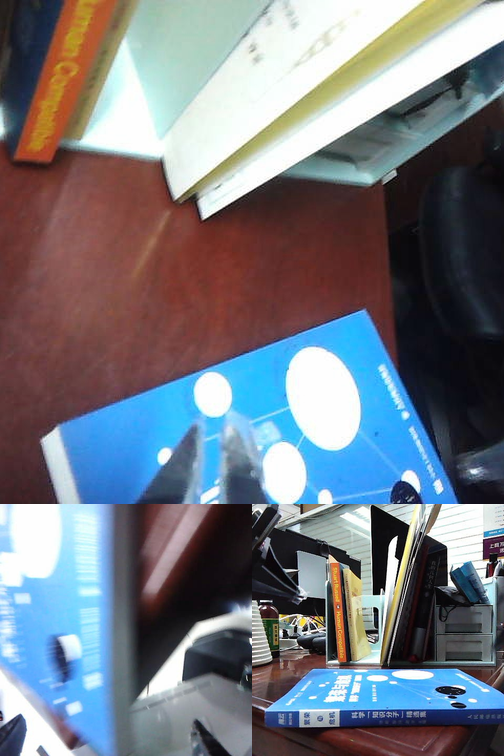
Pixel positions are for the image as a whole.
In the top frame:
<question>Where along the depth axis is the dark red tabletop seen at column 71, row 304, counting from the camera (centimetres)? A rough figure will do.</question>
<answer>25</answer>
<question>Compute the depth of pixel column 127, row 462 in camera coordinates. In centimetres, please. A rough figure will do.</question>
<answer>22</answer>
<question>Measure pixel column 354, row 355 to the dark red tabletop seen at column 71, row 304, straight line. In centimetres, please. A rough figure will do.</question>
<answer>19</answer>
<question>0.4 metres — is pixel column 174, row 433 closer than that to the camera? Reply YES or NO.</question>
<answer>YES</answer>
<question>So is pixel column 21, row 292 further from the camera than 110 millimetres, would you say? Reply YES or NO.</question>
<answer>YES</answer>
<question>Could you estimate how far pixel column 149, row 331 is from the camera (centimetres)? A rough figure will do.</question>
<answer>27</answer>
